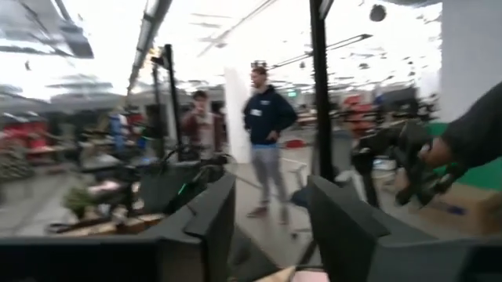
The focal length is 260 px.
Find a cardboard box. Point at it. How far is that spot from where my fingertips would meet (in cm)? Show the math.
Where the fingertips would meet: pixel (276, 187), depth ≈ 11.0 cm
Cardboard box: pixel (466, 208), depth ≈ 210.8 cm
Ahead = object depth − fingertip depth = 210.8 − 11.0 = 199.8 cm
Right of the fingertips ≈ 178.2 cm
Down from the fingertips ≈ 53.2 cm
Distance = √(ahead² + right² + down²) = √(199.8² + 178.2² + 53.2²) = 273.0 cm
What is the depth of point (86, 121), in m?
4.571
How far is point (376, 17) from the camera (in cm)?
378.5
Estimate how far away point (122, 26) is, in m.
3.469
